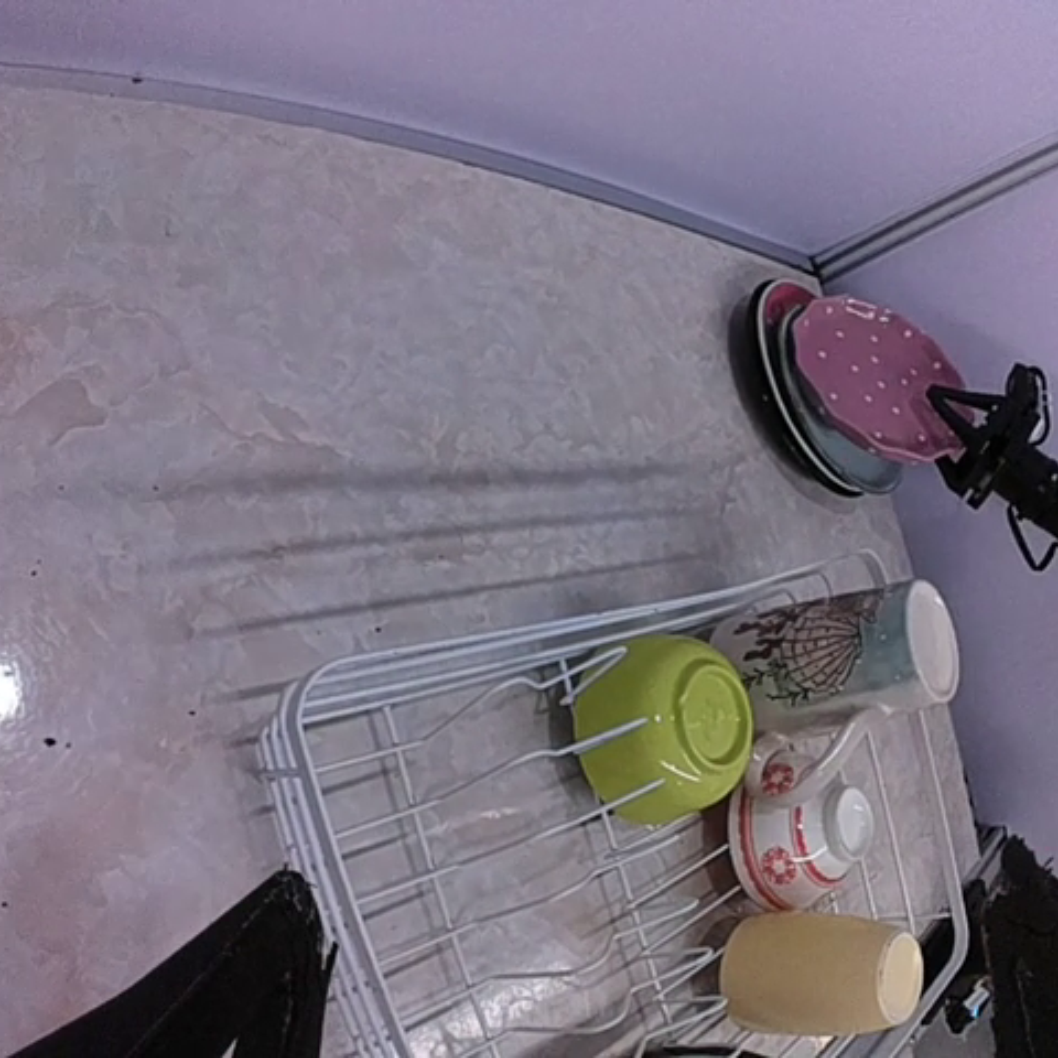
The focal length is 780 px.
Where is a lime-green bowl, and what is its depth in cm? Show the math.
Position in the image: (671, 682)
Edge pixels: (630, 641), (695, 810)
Apparent span = √((695 - 630)² + (810 - 641)²) = 181 px
True span ≈ 9.5 cm
Distance from the camera = focal length · true span / apparent span = 780 · 9.5 / 181 = 40.9 cm
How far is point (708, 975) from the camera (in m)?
0.44
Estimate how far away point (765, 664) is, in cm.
45.8
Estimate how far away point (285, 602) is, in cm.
33.1
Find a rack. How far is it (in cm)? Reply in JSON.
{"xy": [510, 924], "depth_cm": 36.1}
